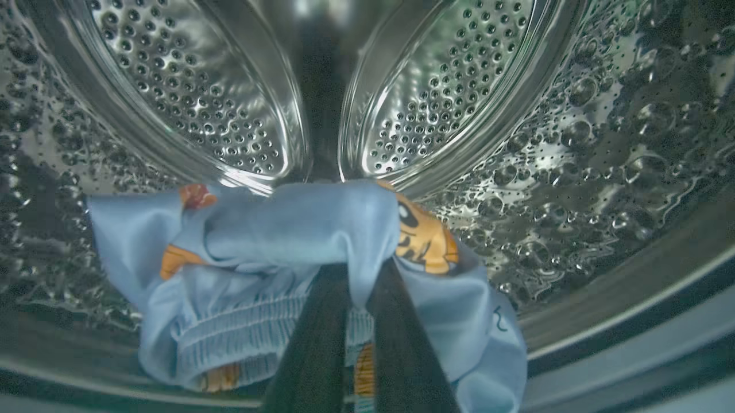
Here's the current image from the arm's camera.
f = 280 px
Prompt: Tell me if pixel (549,26) is farther away than pixel (390,175).
Response: no

Prompt: What's the depth of pixel (409,176) in this frame? I need it in cm. Tell me briefly.
Response: Around 35.9 centimetres.

Prompt: Compute the norm of the vector from pixel (409,176) to pixel (390,175). I need it in cm. Tell me briefly.
Response: Looks like 2.4 centimetres.

